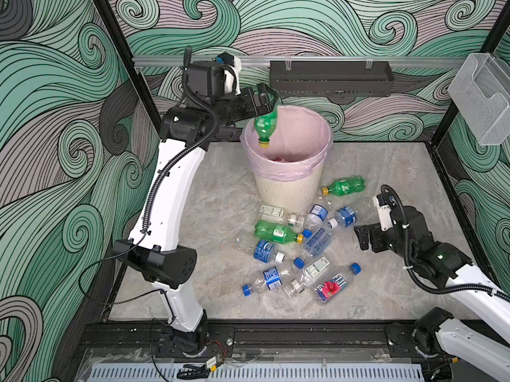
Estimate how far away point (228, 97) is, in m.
0.587
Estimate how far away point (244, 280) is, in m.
0.859
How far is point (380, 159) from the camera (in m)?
1.180
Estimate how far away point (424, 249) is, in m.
0.594
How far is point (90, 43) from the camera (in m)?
0.804
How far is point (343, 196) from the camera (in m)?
1.042
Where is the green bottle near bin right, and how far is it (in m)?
(355, 185), 1.027 m
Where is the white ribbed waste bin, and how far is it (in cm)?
(296, 195), 91.2 cm
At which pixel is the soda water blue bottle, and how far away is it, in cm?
(318, 241), 88.1 cm
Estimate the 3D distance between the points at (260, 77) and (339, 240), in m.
0.644
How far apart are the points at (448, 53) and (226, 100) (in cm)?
81.7
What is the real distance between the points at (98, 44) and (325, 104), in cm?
77.9
